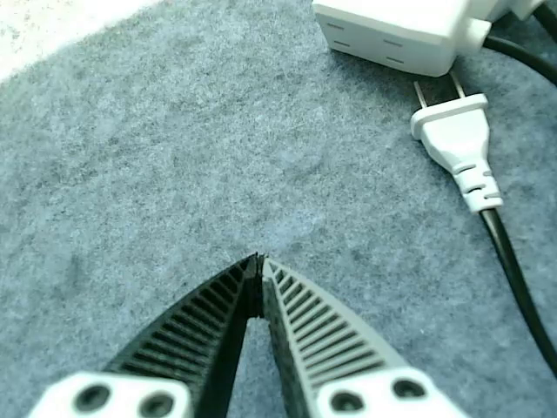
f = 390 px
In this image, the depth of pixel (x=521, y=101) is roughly 138 mm.
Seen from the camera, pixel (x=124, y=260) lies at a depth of 155 mm.
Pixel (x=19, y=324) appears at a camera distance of 158 mm.
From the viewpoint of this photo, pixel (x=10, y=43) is 201 mm away.
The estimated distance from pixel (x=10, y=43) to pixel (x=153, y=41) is 84 mm.
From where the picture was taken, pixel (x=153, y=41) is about 180 mm away.
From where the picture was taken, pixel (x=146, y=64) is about 178 mm away.
